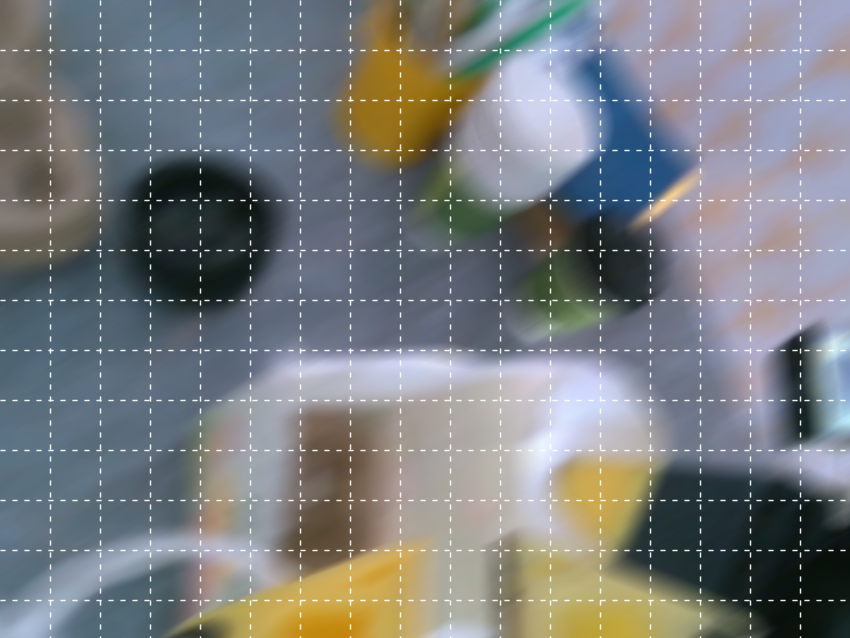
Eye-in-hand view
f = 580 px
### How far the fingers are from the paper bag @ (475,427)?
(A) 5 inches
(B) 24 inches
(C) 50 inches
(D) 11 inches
(A)

